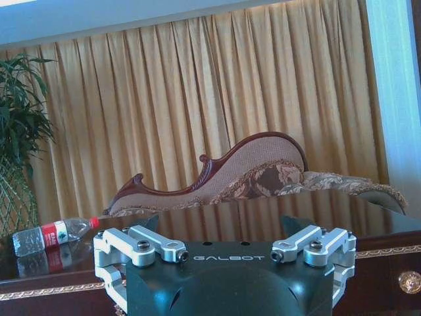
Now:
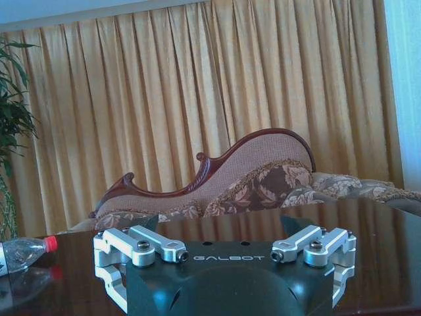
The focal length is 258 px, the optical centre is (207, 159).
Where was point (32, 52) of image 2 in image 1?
[48, 64]
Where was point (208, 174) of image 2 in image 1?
[210, 174]
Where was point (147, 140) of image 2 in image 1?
[154, 144]
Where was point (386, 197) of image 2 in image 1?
[358, 190]
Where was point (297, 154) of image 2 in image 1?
[290, 155]
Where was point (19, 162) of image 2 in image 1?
[39, 165]
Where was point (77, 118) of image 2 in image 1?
[90, 124]
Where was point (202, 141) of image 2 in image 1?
[205, 144]
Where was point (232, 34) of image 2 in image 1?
[231, 45]
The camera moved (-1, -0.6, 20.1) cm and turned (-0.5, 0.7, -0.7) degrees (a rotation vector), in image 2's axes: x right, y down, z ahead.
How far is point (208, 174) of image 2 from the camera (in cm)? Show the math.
Same point in image 1: (210, 174)
Lens distortion: small
Corrected for the turn = (210, 174) rotated by (0.5, -0.7, 0.7) degrees = (207, 172)
Parallax in y = 172 - 174 = -2 px, too small to triangulate
Depth ≈ 190.0 cm
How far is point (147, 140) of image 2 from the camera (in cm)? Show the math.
Same point in image 1: (154, 144)
Lens distortion: small
Corrected for the turn = (154, 144) rotated by (0.5, -0.7, 0.7) degrees = (151, 141)
Parallax in x = 151 - 147 = 4 px, too small to triangulate
Depth ≈ 241.5 cm
